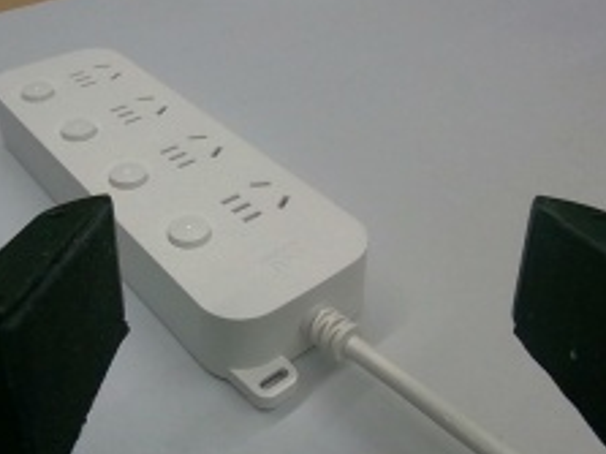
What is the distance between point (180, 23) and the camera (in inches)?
16.75

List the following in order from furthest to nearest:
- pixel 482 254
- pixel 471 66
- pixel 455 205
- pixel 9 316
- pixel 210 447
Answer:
pixel 471 66
pixel 455 205
pixel 482 254
pixel 210 447
pixel 9 316

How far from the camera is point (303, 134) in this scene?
0.315 metres

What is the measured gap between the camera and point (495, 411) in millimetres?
188

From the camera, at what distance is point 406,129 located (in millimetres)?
323

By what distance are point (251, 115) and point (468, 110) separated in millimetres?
125

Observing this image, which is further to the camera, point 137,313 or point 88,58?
point 88,58

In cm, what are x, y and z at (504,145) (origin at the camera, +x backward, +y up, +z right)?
(-31.7, 4.2, 10.5)

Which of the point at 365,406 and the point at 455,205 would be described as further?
the point at 455,205

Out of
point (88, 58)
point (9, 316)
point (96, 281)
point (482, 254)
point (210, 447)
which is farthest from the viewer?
point (88, 58)

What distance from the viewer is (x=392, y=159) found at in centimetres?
30.0

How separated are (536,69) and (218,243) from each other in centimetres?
28.6

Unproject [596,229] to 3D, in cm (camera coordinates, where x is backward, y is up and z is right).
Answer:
(-9.4, -0.1, 4.6)

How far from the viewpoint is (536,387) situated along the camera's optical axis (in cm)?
19.6

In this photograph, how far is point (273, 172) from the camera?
0.757 feet

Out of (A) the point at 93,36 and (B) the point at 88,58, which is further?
(A) the point at 93,36

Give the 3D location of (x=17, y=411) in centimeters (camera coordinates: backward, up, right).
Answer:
(-7.1, -2.3, -3.6)

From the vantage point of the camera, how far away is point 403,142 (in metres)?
0.313

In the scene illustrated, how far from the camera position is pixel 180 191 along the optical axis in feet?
0.717

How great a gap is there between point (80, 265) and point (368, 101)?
0.916 feet

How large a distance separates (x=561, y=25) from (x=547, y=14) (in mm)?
21

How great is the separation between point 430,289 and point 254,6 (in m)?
0.310

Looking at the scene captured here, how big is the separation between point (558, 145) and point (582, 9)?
0.225m
